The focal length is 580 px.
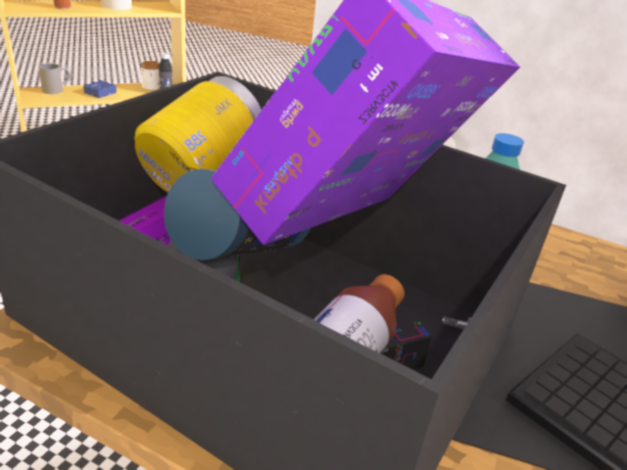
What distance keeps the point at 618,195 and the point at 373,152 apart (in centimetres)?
63.3

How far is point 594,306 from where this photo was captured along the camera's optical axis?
647 millimetres

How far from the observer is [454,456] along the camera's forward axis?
46.4 centimetres

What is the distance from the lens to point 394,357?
0.509 metres

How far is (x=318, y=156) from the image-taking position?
363 millimetres

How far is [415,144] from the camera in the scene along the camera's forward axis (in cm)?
46.4

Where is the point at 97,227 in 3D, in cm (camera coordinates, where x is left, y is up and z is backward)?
(14.8, 0.5, -39.4)

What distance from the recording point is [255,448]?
15.88 inches

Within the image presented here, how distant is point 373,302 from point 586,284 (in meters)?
0.359

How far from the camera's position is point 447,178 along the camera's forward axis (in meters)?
0.562

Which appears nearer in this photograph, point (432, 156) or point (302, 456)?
point (302, 456)

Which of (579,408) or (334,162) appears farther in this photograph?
(579,408)

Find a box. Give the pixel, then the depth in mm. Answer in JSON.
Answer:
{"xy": [361, 113], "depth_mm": 342}

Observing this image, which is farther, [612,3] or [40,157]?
[612,3]

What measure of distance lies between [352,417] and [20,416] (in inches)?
48.09

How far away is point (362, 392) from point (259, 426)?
104 mm

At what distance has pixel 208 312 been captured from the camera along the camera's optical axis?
36.6cm

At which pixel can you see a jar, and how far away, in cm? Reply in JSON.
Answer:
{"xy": [195, 130], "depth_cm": 51.5}

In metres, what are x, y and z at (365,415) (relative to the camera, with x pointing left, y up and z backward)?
(-0.030, -0.102, -0.325)
